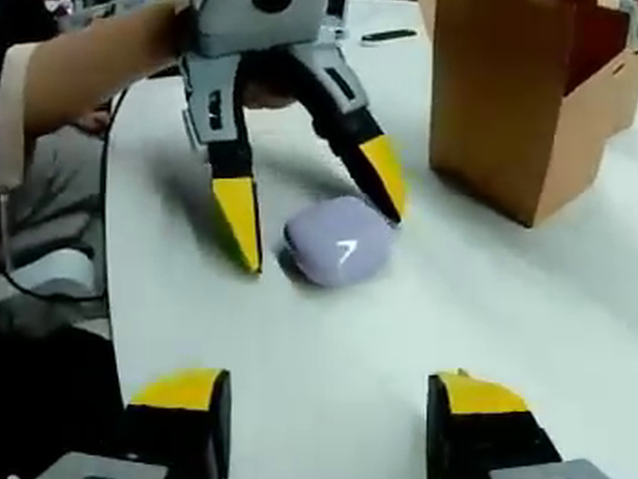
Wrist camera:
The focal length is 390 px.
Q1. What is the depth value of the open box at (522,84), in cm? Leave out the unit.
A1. 16.8

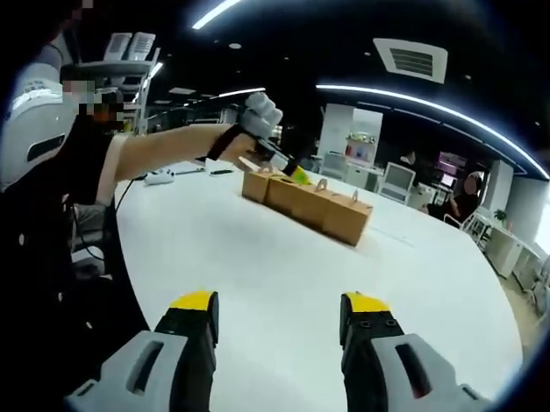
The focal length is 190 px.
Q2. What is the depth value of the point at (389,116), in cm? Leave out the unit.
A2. 393.1

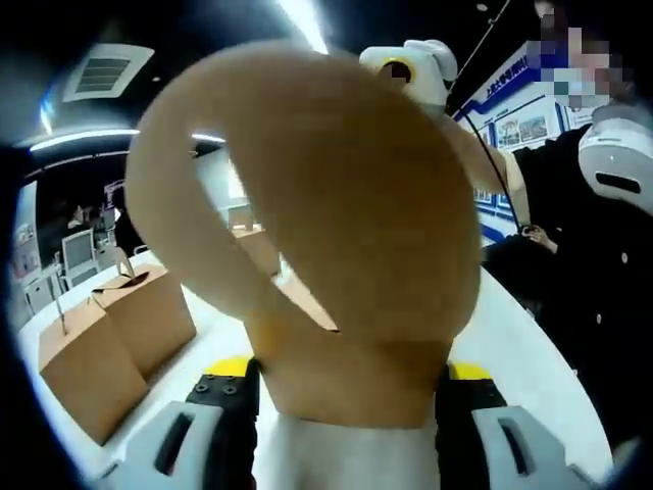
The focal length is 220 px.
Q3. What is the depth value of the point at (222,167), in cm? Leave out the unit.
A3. 447.8

